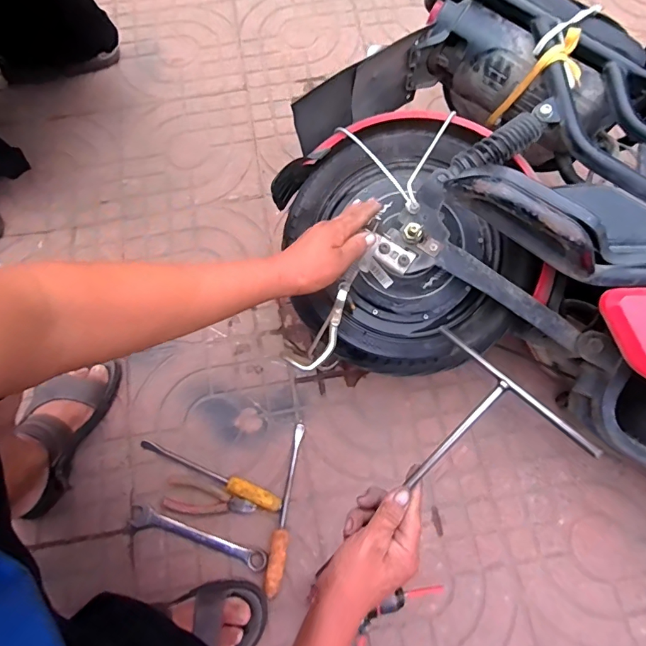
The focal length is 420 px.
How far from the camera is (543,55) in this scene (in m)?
0.555

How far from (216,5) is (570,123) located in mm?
950

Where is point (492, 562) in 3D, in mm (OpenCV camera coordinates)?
(272, 384, 669)

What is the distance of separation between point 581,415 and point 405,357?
268mm

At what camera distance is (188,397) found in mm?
753

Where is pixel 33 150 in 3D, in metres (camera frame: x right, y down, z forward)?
(-0.623, -0.372, 0.897)

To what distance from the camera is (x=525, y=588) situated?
663mm

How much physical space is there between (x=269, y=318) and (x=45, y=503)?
0.480 meters

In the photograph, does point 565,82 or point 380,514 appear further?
point 565,82

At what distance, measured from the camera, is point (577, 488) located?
699mm

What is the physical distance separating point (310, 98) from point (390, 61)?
14.7cm

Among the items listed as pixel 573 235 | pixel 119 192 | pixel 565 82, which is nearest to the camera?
pixel 573 235

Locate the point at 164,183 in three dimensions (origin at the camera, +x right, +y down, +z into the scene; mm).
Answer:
(-339, -299, 894)

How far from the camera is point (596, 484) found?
700 mm

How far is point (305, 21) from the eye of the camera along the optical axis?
1.039 metres

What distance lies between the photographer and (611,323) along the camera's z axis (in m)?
0.470

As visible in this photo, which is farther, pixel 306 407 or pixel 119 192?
pixel 119 192

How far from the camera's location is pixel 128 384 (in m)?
0.754

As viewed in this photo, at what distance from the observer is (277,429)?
0.732m

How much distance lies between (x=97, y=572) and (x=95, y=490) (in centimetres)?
12.7

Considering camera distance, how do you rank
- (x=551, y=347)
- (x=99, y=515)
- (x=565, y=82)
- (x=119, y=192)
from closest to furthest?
(x=565, y=82)
(x=551, y=347)
(x=99, y=515)
(x=119, y=192)

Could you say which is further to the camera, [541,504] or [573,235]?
[541,504]

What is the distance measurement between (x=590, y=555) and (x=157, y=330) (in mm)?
754
